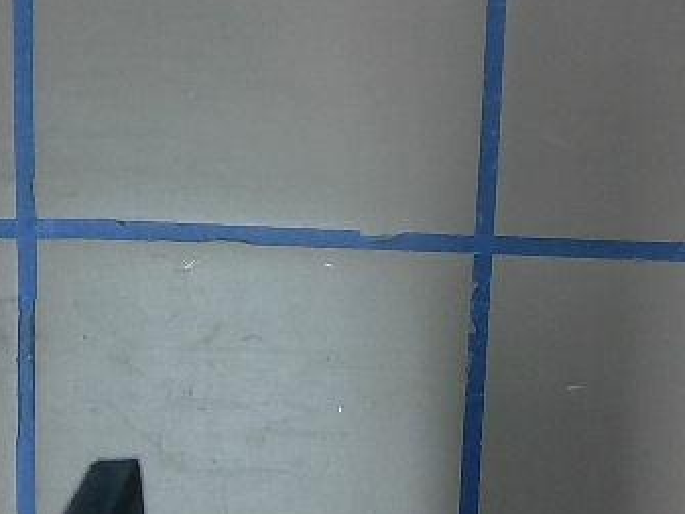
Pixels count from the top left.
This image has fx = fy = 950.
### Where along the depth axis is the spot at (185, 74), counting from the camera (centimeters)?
Roughly 48.9 centimeters.

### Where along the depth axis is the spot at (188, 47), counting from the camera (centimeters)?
Around 48.7 centimeters.

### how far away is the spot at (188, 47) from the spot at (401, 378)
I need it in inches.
~8.0 inches

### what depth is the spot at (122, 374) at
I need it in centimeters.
That's 51.1 centimeters.

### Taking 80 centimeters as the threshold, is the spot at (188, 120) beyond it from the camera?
no

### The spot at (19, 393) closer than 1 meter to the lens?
yes

